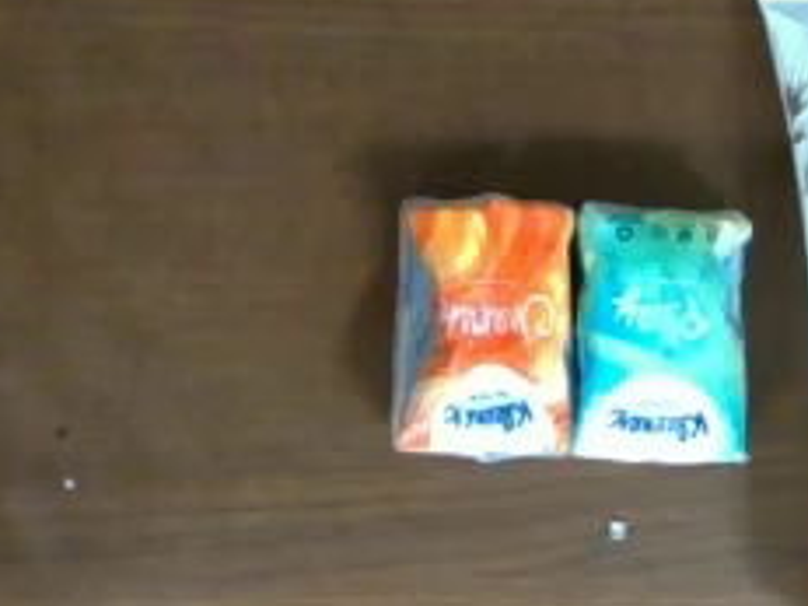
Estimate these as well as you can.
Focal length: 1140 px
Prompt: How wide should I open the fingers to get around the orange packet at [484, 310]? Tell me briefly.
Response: Probably around 2.0 inches.

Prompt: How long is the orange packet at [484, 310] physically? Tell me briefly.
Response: Around 3.0 inches, longest side.

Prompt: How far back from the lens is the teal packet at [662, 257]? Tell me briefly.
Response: Around 12.8 inches.

